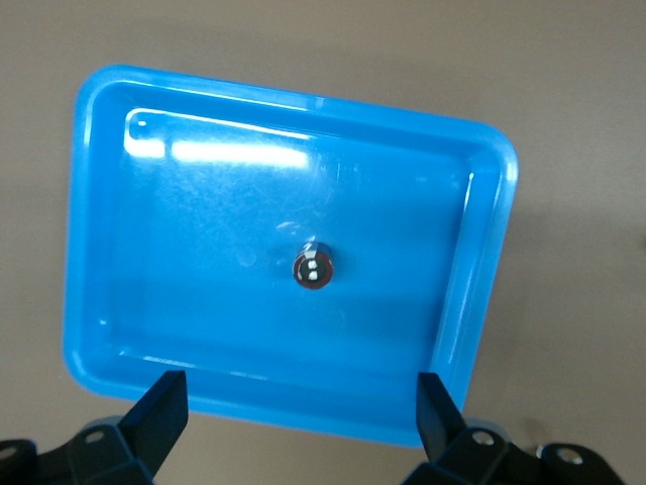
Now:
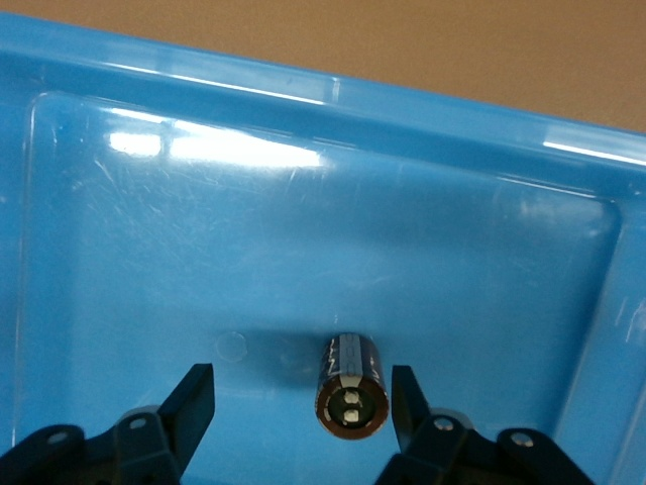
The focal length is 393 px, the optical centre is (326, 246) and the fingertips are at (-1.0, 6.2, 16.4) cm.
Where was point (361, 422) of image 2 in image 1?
[318, 279]
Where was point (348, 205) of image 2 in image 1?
[314, 167]
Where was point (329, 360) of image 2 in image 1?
[301, 251]
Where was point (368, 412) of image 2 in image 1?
[322, 273]
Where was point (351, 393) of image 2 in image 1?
[311, 262]
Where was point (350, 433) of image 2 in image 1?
[313, 285]
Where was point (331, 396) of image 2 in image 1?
[301, 264]
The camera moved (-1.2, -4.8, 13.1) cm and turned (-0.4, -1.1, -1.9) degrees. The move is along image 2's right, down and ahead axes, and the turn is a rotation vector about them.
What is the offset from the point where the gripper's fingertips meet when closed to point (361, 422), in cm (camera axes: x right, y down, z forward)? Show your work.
In image 1: (318, 279)
Lens distortion: small
With the camera's turn undone = (318, 279) rotated by (0.4, 1.1, 1.9) degrees = (325, 276)
Shift in y = 276 − 422 = -146 px
Pixels from centre = 276 − 246 = 30 px
Depth = (focal length × move down − pixels from centre × move ahead) ÷ shift = (393 × (-4.8) − 30 × 13.1) ÷ (-146) = (-1886.4 − 393) ÷ (-146) = -2279.4 ÷ (-146) = 15.6 cm
Right of the camera = (x − centre x) × depth ÷ focal length = (361 − 326) × 15.6 ÷ 393 = 1.4 cm
Down from the camera = (y − centre y) × depth ÷ focal length = (422 − 246) × 15.6 ÷ 393 = 7.0 cm
From the fingertips = (right, down, depth) − fingertips = (1.4, 7.0, 15.6) − (-1.0, 6.2, 16.4) = (2.4, 0.8, -0.8) cm
Between the fingers? maybe
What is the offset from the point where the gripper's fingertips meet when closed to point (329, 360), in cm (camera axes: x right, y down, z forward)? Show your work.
In image 1: (301, 251)
Lens distortion: small
With the camera's turn undone = (301, 251) rotated by (0.4, 1.1, 1.9) degrees = (308, 248)
Shift in y = 248 − 360 = -112 px
Pixels from centre = 248 − 246 = 2 px
Depth = (focal length × move down − pixels from centre × move ahead) ÷ shift = (393 × (-4.8) − 2 × 13.1) ÷ (-112) = (-1886.4 − 26.2) ÷ (-112) = -1912.6 ÷ (-112) = 17.1 cm
Right of the camera = (x − centre x) × depth ÷ focal length = (329 − 326) × 17.1 ÷ 393 = 0.1 cm
Down from the camera = (y − centre y) × depth ÷ focal length = (360 − 246) × 17.1 ÷ 393 = 5.0 cm
From the fingertips = (right, down, depth) − fingertips = (0.1, 5.0, 17.1) − (-1.0, 6.2, 16.4) = (1.1, -1.2, 0.7) cm
Between the fingers? maybe
